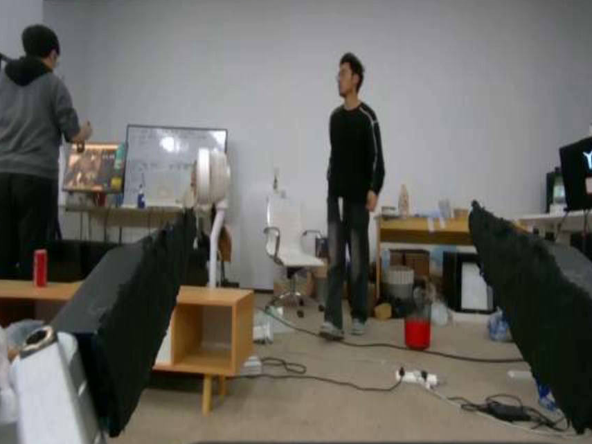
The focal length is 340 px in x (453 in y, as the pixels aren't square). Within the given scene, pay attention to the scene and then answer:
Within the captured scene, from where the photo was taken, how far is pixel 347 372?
1934 millimetres

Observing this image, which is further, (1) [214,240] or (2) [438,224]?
(2) [438,224]

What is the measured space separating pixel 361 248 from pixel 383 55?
8.214 feet

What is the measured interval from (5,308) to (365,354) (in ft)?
6.490

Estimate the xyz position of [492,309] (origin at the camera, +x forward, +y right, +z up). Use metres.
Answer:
(3.207, 1.919, -0.644)

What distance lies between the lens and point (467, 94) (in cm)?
408.0

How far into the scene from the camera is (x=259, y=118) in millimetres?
4472

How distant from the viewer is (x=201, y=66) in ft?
15.027

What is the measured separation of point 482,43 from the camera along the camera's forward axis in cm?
407.3

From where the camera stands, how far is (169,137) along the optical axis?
4510mm

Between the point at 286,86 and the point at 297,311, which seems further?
the point at 286,86

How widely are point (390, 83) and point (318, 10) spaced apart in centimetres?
119.4

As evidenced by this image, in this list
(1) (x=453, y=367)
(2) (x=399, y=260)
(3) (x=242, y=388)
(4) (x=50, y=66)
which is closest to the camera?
(3) (x=242, y=388)

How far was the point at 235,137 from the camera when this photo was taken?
4.506 m

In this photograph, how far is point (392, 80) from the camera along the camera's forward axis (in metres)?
4.227

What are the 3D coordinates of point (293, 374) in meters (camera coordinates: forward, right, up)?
(1.894, -0.013, -0.643)

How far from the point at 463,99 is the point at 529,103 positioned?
766 millimetres

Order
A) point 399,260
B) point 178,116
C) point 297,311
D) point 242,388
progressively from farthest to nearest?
point 178,116 > point 399,260 > point 297,311 > point 242,388

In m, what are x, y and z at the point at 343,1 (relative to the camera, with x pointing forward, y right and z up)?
(4.363, 0.617, 2.157)

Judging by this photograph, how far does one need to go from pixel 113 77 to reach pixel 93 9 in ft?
2.628

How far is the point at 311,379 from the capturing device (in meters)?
1.840

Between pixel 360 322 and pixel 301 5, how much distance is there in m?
3.297

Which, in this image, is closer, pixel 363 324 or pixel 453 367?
pixel 453 367
